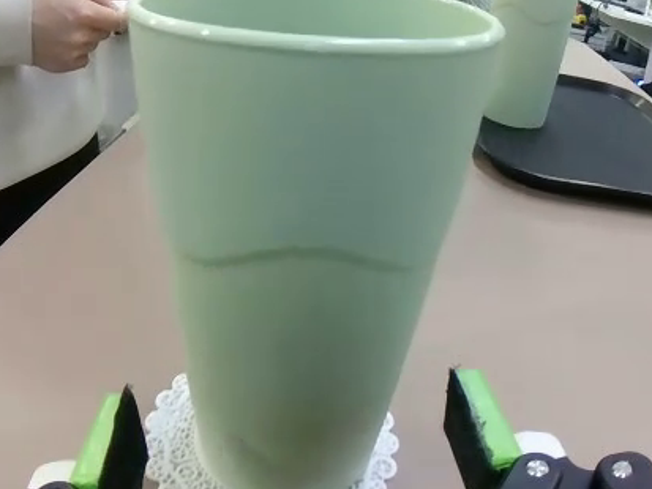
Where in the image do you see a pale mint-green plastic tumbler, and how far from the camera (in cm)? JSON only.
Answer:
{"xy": [314, 224], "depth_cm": 10.9}

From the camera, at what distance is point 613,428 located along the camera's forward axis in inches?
8.88

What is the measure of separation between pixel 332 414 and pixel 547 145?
16.42 inches

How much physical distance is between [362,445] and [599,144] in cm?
44.7

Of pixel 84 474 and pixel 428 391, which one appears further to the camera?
pixel 428 391

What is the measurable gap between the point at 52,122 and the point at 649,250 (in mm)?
570

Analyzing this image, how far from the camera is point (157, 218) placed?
340 millimetres

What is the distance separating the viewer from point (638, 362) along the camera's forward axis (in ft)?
0.860

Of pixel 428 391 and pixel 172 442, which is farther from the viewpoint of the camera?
pixel 428 391

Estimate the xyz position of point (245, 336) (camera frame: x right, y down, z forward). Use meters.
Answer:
(-0.019, 0.022, 0.134)

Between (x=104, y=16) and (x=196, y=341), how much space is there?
41.4 centimetres

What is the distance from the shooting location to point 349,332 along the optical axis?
0.433 feet

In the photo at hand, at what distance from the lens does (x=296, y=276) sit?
0.118m

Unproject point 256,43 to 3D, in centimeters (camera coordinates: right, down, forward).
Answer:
(-1.1, -3.3, 9.0)

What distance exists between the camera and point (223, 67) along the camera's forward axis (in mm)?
94

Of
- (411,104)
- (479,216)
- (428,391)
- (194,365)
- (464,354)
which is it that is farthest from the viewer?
(479,216)

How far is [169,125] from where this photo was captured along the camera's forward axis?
108 mm

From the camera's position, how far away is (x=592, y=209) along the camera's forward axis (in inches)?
15.73
